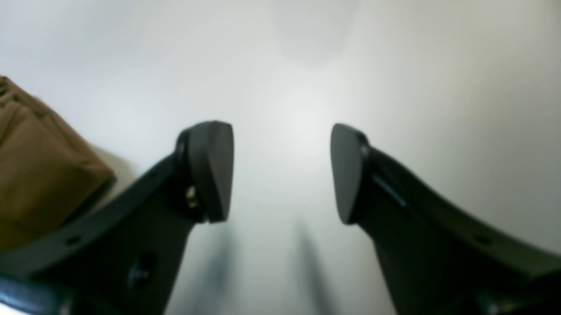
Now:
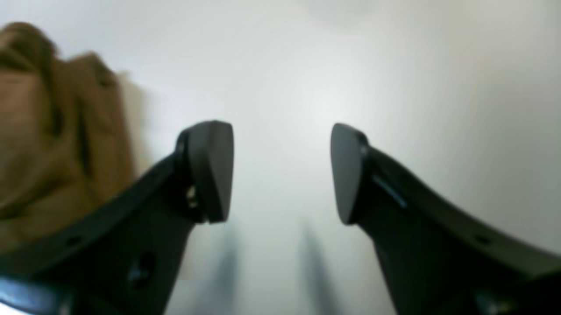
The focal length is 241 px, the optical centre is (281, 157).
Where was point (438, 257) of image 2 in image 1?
on the gripper
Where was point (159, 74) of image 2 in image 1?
[113, 86]
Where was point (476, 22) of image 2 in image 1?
[420, 62]
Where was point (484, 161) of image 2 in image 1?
hidden
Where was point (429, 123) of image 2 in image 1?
hidden
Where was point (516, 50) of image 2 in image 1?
[454, 90]
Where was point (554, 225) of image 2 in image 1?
hidden
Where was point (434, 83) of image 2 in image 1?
[379, 116]
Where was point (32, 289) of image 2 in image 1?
on the gripper
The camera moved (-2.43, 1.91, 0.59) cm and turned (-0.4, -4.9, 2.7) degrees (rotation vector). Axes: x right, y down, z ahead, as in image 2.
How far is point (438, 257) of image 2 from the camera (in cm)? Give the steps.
Same point in image 1: it moves with the camera, so can't triangulate
Depth ~ 5.6 cm
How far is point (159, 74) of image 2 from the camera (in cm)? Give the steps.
Same point in image 1: (113, 86)
Lens distortion: small
Without the rotation = (113, 86) rotated by (0.4, 4.9, -2.7) degrees = (139, 95)
Parallax in y = 95 - 74 = 21 px
Pixels from centre = 95 - 157 = -62 px
Depth = (focal length * move down - pixels from centre * move ahead) / parallax = (241 * 1.91 - (-62) * 0.59) / 21 = (460.31 - (-36.58)) / 21 = 496.89 / 21 = 23.7 cm
